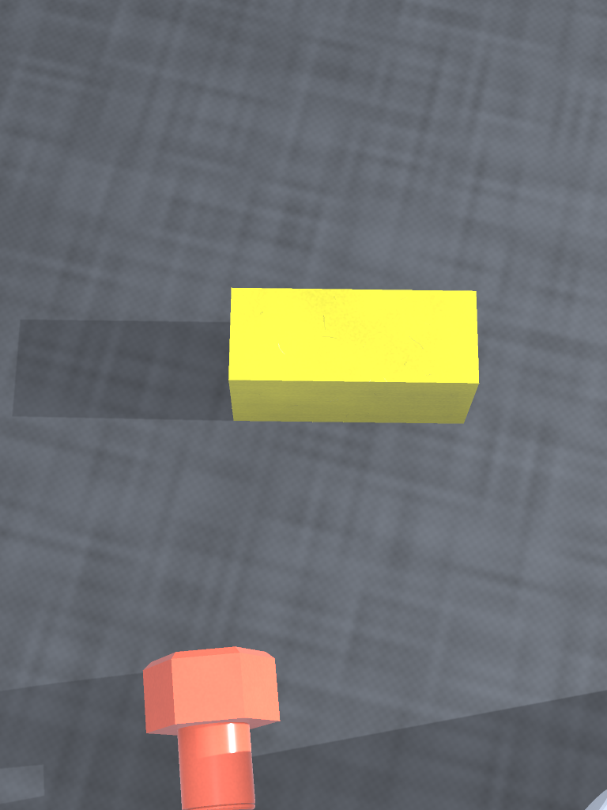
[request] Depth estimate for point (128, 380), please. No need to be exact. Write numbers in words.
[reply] forty-two centimetres
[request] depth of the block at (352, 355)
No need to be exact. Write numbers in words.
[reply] thirty-eight centimetres
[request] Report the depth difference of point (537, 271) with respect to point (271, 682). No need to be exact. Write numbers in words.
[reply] six centimetres
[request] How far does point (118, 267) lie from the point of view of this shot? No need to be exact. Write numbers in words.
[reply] forty-three centimetres
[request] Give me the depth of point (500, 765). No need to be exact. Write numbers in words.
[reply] thirty-eight centimetres
